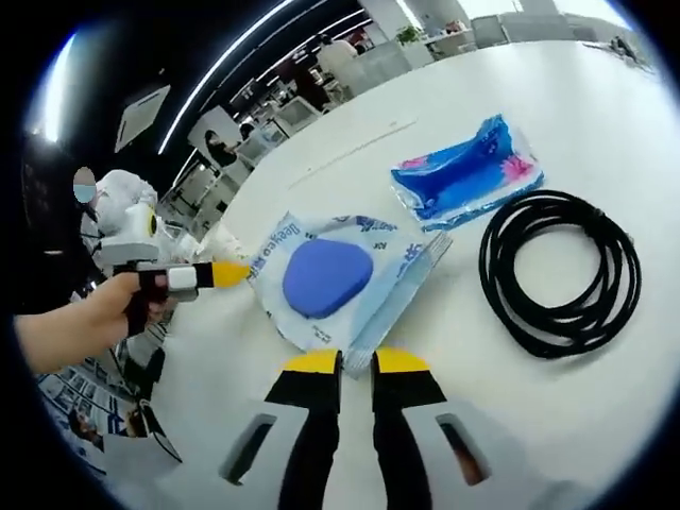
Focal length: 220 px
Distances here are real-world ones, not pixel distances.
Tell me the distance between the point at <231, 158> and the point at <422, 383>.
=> about 3853 millimetres
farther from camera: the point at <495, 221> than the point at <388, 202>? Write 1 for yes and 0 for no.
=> 0
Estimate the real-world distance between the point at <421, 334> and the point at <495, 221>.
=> about 89 millimetres
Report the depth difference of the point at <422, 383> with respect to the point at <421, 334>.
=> about -61 millimetres
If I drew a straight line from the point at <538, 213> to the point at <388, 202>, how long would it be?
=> about 154 millimetres
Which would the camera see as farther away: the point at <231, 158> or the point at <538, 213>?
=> the point at <231, 158>
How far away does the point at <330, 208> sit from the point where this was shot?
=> about 297 millimetres
